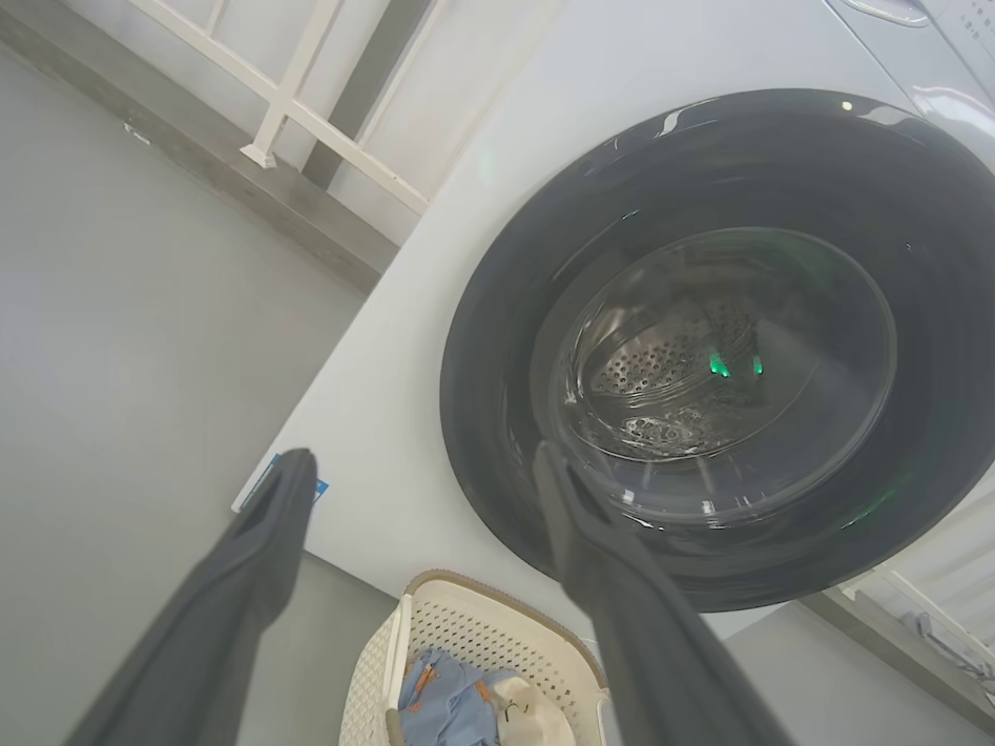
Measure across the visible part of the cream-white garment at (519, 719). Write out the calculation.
True size ≈ 6.9 cm
Endpoints: (497, 723), (562, 713)
Size in the image = √((562 - 497)² + (723 - 713)²) = 66 px
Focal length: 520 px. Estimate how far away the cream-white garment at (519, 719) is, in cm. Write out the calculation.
Distance from the camera = focal length × true size / size in the image = 520 × 6.9 / 66 = 54.4 cm
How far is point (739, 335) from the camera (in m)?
0.449
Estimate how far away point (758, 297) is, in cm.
42.4
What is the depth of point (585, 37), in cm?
32.9
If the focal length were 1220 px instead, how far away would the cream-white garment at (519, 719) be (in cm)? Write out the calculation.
Distance from the camera = focal length × true size / size in the image = 1220 × 6.9 / 66 = 127.5 cm
